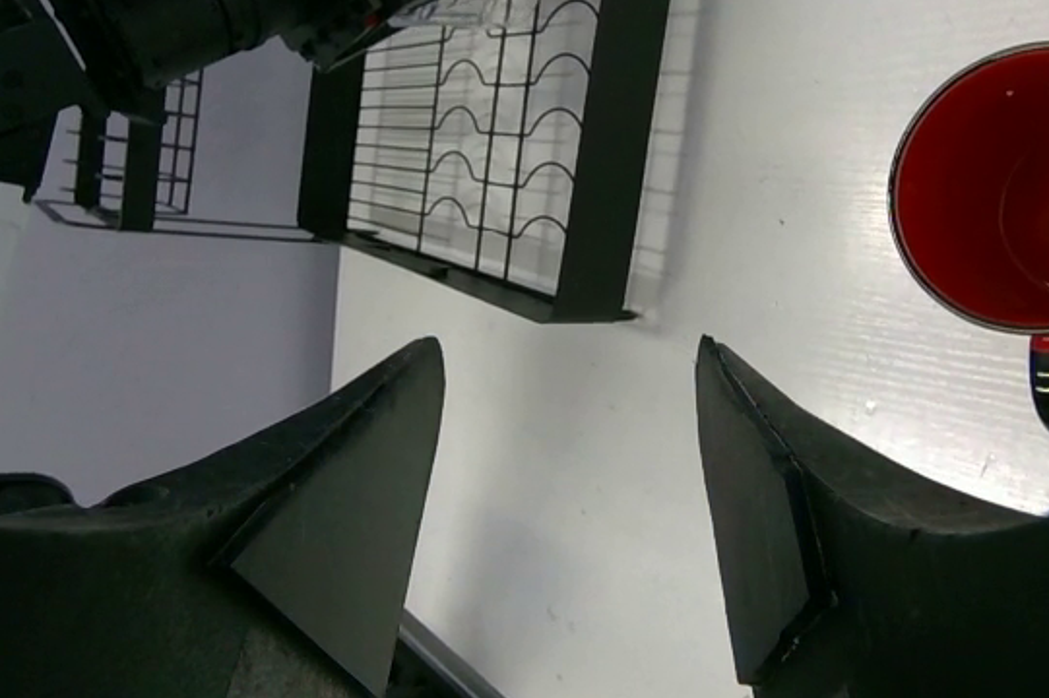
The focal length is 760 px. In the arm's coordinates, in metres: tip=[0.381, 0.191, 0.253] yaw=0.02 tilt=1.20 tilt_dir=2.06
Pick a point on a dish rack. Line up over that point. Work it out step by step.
Dish rack: pixel (476, 159)
Going straight down, the gripper lands at: (1032, 349)
Offset right in the image: about -0.373 m
Offset up in the image: about 0.140 m
Image right, in the arm's axes = (cos(yaw), sin(yaw)) = (cos(0.02), sin(0.02)) = (1.000, 0.020)
Image up, in the arm's axes = (-sin(yaw), cos(yaw)) = (-0.020, 1.000)
Move = offset right * image right + offset up * image up = -0.373 * (1.000, 0.020) + 0.140 * (-0.020, 1.000) = (-0.376, 0.133) m
Target = tip + move = (0.381, 0.191) + (-0.376, 0.133) = (0.005, 0.324) m
Length of the move = sqrt((-0.376)^2 + 0.133^2) = 0.399 m
Already lined up (within 0.02 m)? 0.399 >= 0.02, so no
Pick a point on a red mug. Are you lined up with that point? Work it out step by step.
Red mug: pixel (1046, 179)
Going straight down, the gripper lands at: (1032, 349)
Offset right in the image: about 0.011 m
Offset up in the image: about 0.066 m
Image right, in the arm's axes = (cos(yaw), sin(yaw)) = (cos(0.02), sin(0.02)) = (1.000, 0.020)
Image up, in the arm's axes = (-sin(yaw), cos(yaw)) = (-0.020, 1.000)
Move = offset right * image right + offset up * image up = 0.011 * (1.000, 0.020) + 0.066 * (-0.020, 1.000) = (0.010, 0.066) m
Target = tip + move = (0.381, 0.191) + (0.010, 0.066) = (0.391, 0.257) m
Length of the move = sqrt(0.010^2 + 0.066^2) = 0.067 m
Lined up (within 0.02 m)? 0.067 >= 0.02, so no
